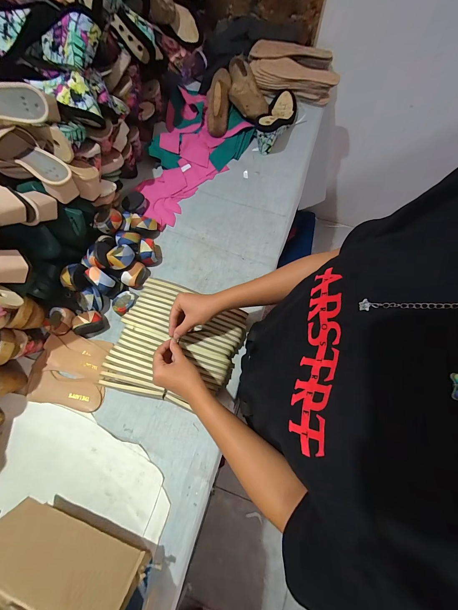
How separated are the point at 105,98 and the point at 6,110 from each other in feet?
0.605

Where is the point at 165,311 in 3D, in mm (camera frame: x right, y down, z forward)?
(-130, 12, 517)

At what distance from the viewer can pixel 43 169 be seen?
0.480 meters

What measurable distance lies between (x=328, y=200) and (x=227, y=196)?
33.21 inches

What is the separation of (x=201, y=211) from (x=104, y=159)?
25.6 centimetres

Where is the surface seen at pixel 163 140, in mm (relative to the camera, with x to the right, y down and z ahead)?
(-182, -458, 703)

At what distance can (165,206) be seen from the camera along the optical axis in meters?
0.682

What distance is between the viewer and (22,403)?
0.542m

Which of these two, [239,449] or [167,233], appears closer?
[239,449]

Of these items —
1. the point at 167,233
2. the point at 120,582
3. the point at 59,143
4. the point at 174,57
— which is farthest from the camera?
the point at 174,57

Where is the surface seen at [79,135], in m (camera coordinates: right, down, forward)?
(-0.299, -0.340, 0.505)

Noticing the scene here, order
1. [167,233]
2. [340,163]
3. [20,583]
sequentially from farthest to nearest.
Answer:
[340,163] → [167,233] → [20,583]

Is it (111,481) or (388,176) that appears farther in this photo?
(388,176)

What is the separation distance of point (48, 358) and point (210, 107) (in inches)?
30.53

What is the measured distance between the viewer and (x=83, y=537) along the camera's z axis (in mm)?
405

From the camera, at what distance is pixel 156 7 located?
63.9cm

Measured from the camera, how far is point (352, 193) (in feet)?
4.184

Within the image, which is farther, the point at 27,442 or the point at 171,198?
the point at 171,198

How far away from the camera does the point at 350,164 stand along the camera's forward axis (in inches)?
44.79

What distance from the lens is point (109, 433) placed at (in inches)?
20.69

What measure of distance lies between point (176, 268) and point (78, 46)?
449mm

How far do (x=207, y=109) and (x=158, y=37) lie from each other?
0.235 m

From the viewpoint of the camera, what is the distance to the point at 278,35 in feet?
2.371
